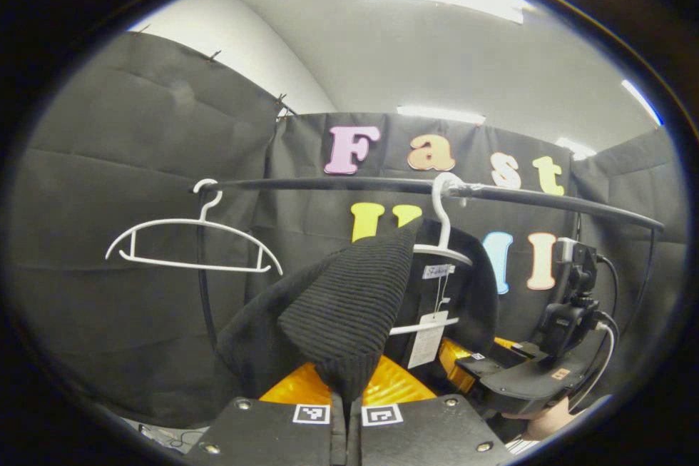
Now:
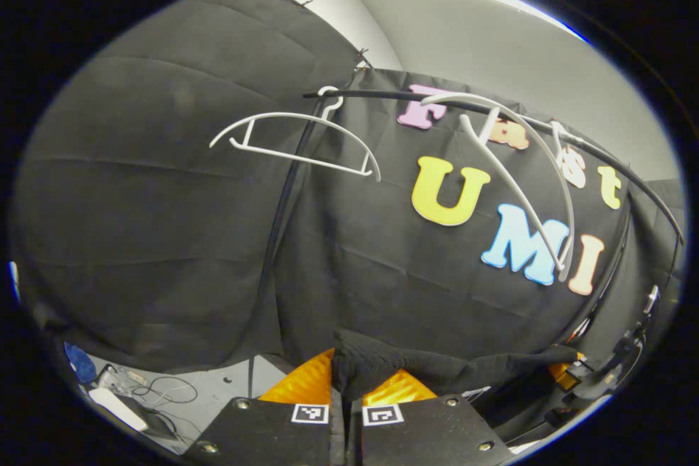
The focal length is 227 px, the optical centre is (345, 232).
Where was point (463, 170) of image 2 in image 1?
[395, 209]
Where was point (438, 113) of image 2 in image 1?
[361, 154]
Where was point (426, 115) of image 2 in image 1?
[351, 158]
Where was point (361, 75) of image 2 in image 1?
[283, 126]
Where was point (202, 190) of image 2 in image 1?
[157, 283]
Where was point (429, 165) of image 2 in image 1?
[361, 211]
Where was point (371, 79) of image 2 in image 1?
[294, 128]
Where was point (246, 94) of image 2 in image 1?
[170, 180]
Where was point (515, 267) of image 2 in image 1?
hidden
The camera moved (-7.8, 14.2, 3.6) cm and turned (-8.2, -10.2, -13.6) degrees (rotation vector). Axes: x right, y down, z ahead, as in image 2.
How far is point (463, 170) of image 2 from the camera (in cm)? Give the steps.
Same point in image 1: (395, 209)
Lens distortion: too large to triangulate
Depth by eye ≈ 86.7 cm
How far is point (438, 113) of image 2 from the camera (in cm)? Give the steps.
Same point in image 1: (361, 154)
Lens distortion: too large to triangulate
Depth by eye ≈ 95.3 cm
